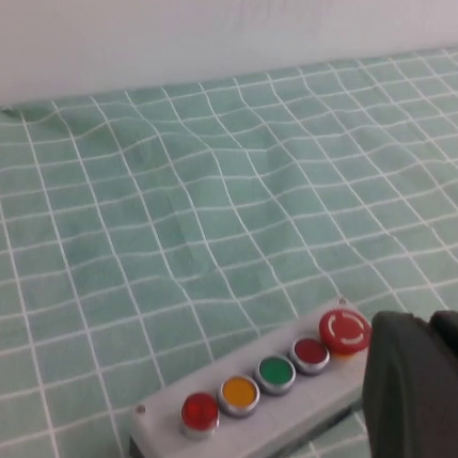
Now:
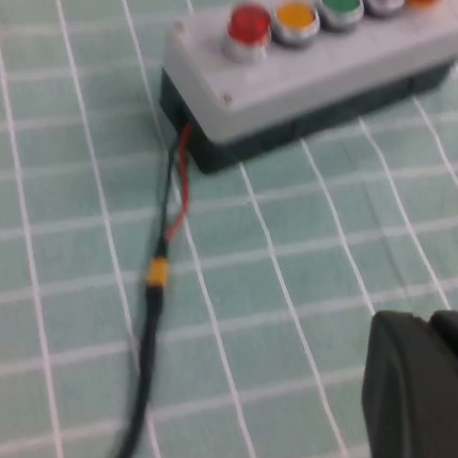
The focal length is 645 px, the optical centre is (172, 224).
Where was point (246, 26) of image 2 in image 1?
[197, 416]
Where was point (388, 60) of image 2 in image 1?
[323, 412]
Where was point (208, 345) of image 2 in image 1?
out of view
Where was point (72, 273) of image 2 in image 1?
out of view
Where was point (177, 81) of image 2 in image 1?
[143, 450]
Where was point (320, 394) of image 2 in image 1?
out of view
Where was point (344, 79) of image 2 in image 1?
[288, 437]
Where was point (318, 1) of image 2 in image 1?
[257, 375]
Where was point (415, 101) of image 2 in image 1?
[356, 420]
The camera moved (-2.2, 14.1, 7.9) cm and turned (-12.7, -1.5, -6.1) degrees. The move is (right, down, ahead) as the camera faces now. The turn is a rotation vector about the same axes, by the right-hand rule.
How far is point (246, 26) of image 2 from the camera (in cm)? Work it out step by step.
Match in image 1: (197, 416)
Lens distortion: small
Corrected for the turn = (197, 416) rotated by (12.7, 1.5, 6.1) degrees = (200, 270)
Disparity in y = 270 - 26 = 244 px
Pixels from centre = 270 - 224 = 46 px
Depth = (focal length * move down - pixels from centre * move ahead) / disparity = (645 * 14.1 - 46 * 7.9) / 244 = (9094.5 - 363.4) / 244 = 8731.1 / 244 = 35.8 cm
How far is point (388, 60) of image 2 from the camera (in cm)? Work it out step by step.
Match in image 1: (323, 412)
Lens distortion: small
Corrected for the turn = (323, 412) rotated by (12.7, 1.5, 6.1) degrees = (322, 280)
Disparity in y = 280 - 60 = 220 px
Pixels from centre = 280 - 224 = 56 px
Depth = (focal length * move down - pixels from centre * move ahead) / disparity = (645 * 14.1 - 56 * 7.9) / 220 = (9094.5 - 442.4) / 220 = 8652.1 / 220 = 39.3 cm
